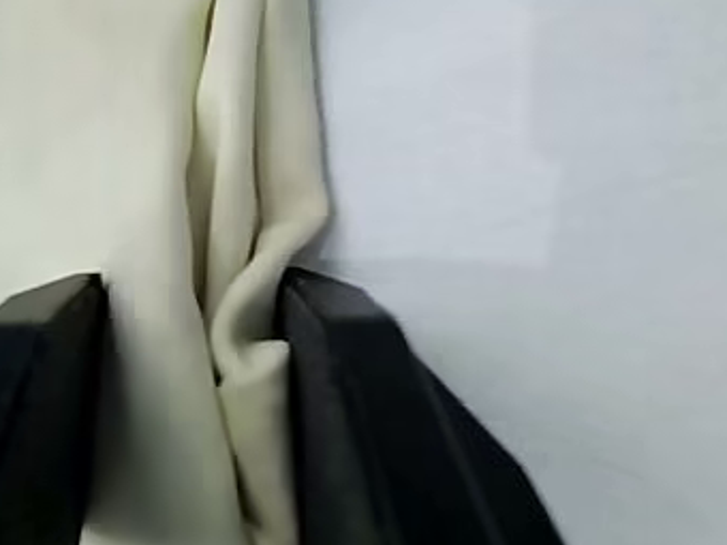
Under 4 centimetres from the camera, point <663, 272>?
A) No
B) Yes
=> A
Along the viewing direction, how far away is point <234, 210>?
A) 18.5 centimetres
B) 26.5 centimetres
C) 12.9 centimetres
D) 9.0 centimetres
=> D
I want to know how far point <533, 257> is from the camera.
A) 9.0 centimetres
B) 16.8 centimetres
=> A
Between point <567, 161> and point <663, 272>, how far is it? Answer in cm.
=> 1.8 centimetres
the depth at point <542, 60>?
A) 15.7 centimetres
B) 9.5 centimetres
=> B
